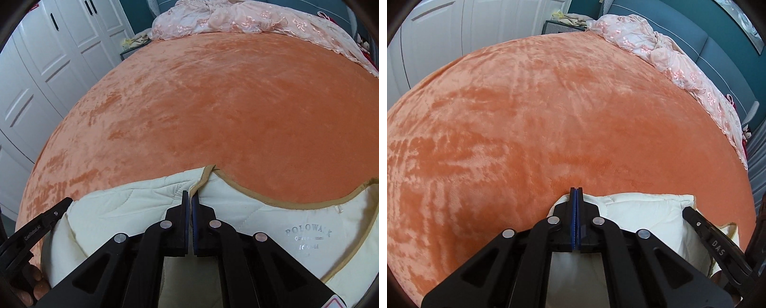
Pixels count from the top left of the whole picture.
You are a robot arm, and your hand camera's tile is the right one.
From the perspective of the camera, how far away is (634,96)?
0.294 m

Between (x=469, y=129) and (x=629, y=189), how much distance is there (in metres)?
0.194

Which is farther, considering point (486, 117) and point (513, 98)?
point (513, 98)

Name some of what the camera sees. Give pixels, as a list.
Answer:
- small dark table [562, 26]
- blue padded headboard [719, 47]

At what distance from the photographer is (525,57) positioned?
258 mm

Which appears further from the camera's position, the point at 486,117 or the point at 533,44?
the point at 533,44

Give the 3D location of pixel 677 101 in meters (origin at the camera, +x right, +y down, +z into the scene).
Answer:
(0.381, -0.197, 0.427)

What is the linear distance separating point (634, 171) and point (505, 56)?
0.339 m

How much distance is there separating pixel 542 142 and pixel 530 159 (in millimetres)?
25

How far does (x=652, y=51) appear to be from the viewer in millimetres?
641

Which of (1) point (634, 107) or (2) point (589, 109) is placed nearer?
(2) point (589, 109)

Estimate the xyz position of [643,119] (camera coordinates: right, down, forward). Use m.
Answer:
(0.126, -0.064, 0.247)

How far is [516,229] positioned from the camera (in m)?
0.099

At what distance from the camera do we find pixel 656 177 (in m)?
0.177

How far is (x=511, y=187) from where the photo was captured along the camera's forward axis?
0.384 ft

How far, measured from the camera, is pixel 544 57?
11.05 inches

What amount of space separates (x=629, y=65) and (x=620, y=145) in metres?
0.454

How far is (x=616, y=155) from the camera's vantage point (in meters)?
0.176
